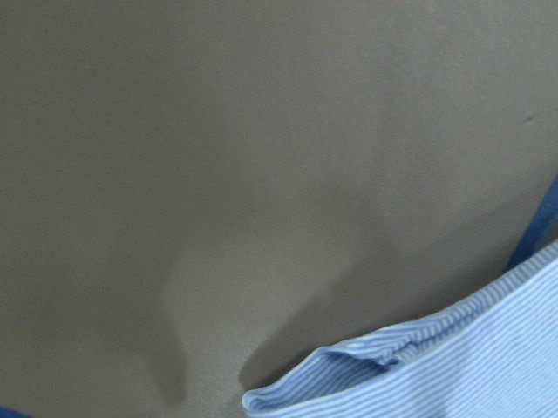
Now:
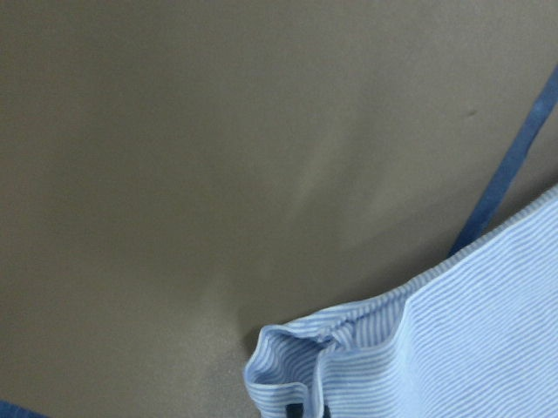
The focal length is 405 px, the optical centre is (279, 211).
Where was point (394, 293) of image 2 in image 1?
moved
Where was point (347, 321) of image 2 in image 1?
moved
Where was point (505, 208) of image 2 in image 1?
out of view
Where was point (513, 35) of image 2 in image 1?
out of view
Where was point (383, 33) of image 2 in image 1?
out of view
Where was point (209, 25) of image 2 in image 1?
out of view
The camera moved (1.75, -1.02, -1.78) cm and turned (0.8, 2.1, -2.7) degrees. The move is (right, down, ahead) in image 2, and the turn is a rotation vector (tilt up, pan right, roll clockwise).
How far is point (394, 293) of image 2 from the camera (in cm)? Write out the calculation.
Same point in image 1: it moved, so can't triangulate
Depth ≈ 17.4 cm
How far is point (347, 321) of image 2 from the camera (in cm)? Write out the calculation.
Same point in image 1: it moved, so can't triangulate
Depth ≈ 17.5 cm
